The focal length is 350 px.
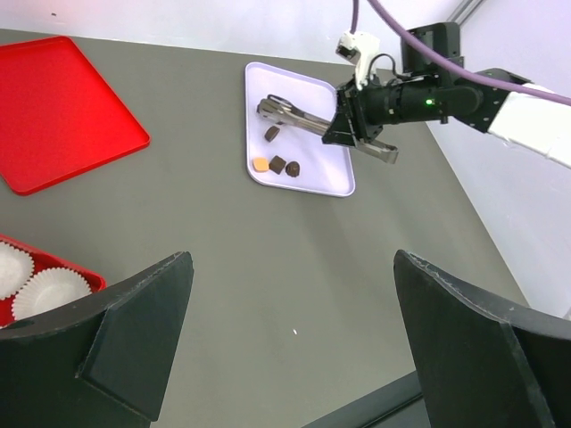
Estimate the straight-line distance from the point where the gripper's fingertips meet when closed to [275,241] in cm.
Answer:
42.7

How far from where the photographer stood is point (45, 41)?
1.867ft

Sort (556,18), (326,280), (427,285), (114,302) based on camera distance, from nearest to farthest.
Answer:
(114,302) → (427,285) → (326,280) → (556,18)

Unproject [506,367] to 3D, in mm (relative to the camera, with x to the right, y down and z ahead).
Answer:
(44, 31, 70)

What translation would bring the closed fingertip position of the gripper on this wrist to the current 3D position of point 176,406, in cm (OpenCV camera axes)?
(-13.9, 21.3, 26.8)

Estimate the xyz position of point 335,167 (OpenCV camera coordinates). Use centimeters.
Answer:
(9.1, -9.6, 70.6)

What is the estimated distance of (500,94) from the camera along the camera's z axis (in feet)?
1.28

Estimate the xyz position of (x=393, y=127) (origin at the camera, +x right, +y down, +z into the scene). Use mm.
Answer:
(255, -213, 854)

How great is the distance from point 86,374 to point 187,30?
72.7 cm

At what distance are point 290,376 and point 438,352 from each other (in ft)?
1.40

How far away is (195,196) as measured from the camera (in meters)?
0.56

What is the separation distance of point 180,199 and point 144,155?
0.09 meters

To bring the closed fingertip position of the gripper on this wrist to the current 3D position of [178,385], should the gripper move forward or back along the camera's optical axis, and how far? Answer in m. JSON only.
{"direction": "forward", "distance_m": 0.279}

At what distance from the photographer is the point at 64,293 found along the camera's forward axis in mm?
418

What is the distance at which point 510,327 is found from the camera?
6.9 cm

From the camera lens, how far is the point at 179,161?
572mm

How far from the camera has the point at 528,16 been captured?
73.4cm

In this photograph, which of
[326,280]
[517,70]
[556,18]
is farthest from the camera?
[517,70]

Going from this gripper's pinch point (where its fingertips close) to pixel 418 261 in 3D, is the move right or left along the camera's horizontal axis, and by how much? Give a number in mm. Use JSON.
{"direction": "right", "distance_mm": 45}

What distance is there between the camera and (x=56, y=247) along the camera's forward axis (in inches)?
17.45

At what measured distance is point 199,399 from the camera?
43.0cm

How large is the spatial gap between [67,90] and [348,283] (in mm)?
554

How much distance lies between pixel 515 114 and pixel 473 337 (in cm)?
39.5

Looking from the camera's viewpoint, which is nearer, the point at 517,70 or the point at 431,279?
the point at 431,279

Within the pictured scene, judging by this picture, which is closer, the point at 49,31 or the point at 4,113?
the point at 4,113

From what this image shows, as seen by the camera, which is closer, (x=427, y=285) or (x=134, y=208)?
(x=427, y=285)

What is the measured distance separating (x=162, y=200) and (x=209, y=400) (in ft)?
0.95
